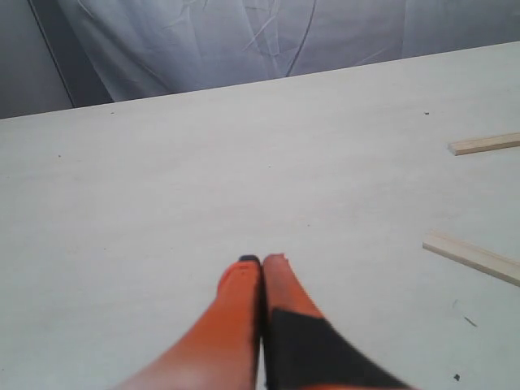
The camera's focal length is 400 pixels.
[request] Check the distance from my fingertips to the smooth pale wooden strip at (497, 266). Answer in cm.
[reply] 27.2
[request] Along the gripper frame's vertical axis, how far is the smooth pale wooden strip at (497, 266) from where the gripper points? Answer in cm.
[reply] down 10.4
